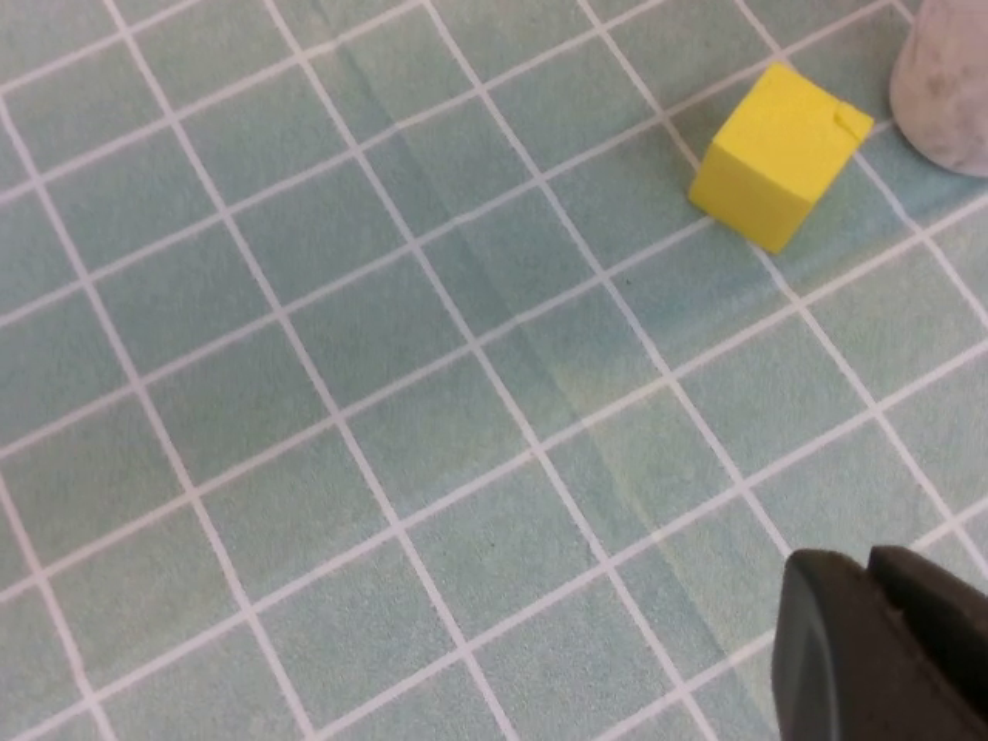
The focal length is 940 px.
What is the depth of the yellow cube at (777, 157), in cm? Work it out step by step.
Actual span ≈ 3.5 cm
Edges: (727, 120), (824, 192)
Span in the image = √((824 − 727)² + (192 − 120)²) = 121 px
Distance from the camera = focal length × actual span / span in the image = 940 × 3.5 / 121 = 27.2 cm
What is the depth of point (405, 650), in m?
0.268
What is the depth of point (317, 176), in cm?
31.3
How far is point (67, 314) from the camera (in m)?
0.299
